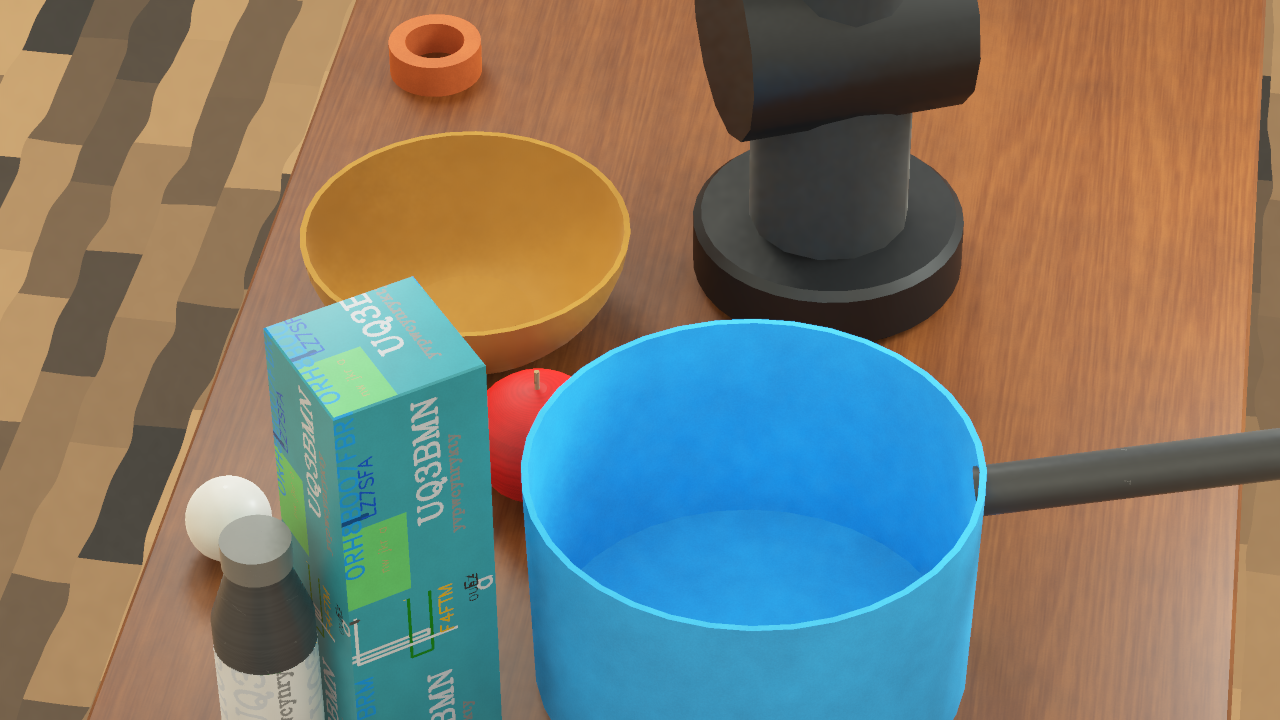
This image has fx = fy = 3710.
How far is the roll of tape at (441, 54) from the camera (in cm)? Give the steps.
Real size ≈ 4.9 cm
Opposite edges: (389, 58), (481, 52)
Apparent size = √((481 - 389)² + (58 - 52)²) = 92 px
Depth = focal length × real size / apparent size = 3710 × 4.9 / 92 = 197.6 cm
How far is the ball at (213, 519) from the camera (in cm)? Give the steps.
Real size ≈ 3.9 cm
Opposite edges: (191, 540), (254, 484)
Apparent size = √((254 - 191)² + (540 - 484)²) = 84 px
Depth = focal length × real size / apparent size = 3710 × 3.9 / 84 = 172.2 cm
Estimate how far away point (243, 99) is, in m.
3.47
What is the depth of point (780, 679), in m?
1.54
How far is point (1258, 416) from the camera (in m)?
3.12
